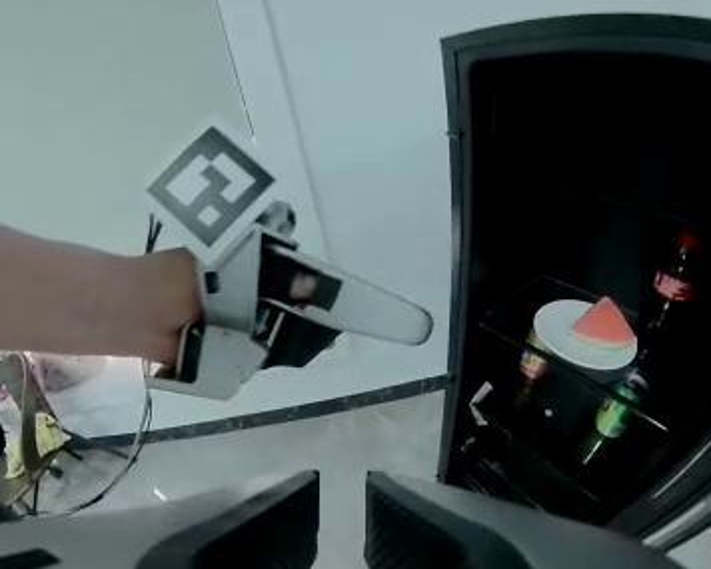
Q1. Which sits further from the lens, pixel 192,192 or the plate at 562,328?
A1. My answer is the plate at 562,328.

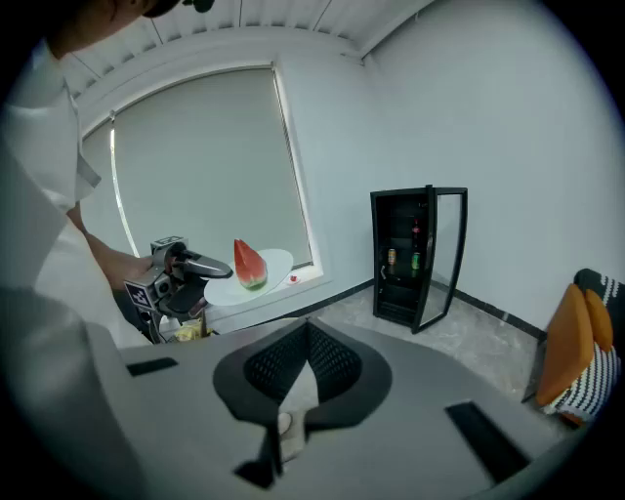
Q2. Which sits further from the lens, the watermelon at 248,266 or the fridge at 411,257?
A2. My answer is the fridge.

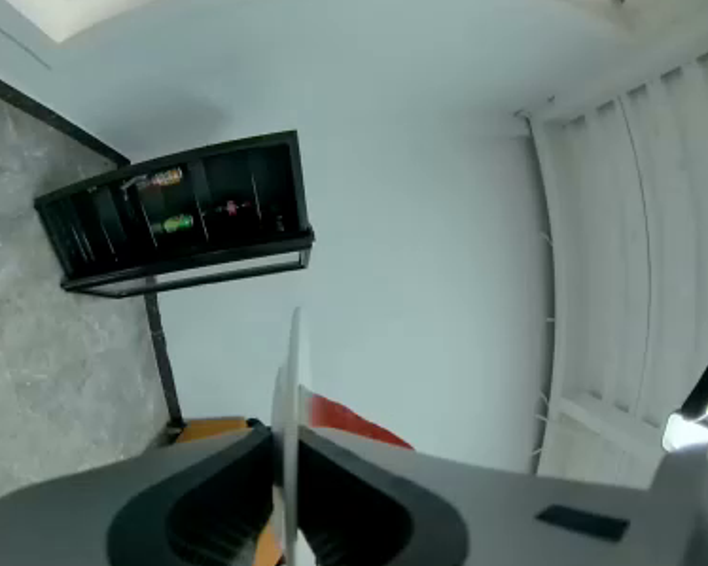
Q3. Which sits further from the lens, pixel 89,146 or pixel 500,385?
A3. My answer is pixel 500,385.

